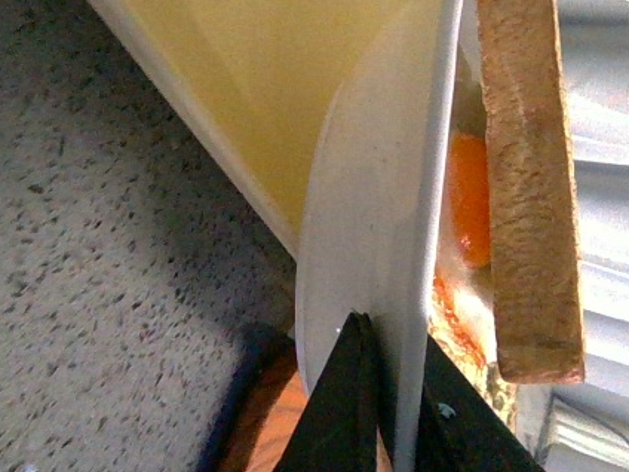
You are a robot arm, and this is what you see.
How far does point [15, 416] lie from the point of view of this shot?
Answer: 12.0 cm.
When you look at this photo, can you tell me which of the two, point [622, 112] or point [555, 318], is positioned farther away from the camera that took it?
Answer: Point [622, 112] is more distant.
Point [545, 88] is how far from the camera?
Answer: 13.0 cm.
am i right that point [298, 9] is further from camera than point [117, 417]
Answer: yes
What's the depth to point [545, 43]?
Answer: Maybe 13.1 cm.
